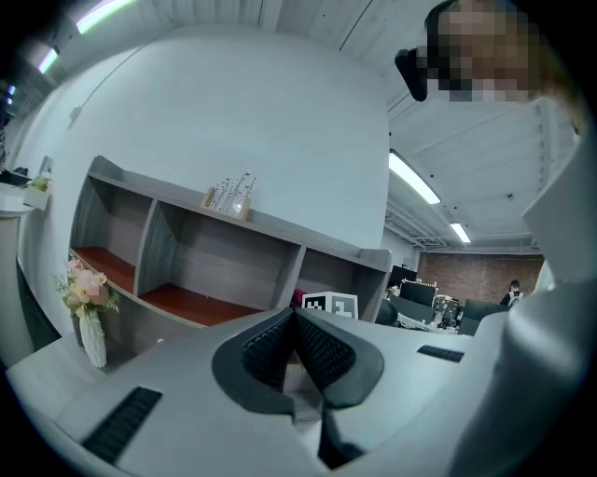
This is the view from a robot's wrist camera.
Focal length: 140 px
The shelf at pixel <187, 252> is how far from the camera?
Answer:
32.2 centimeters
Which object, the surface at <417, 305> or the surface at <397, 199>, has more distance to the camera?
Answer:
the surface at <397, 199>
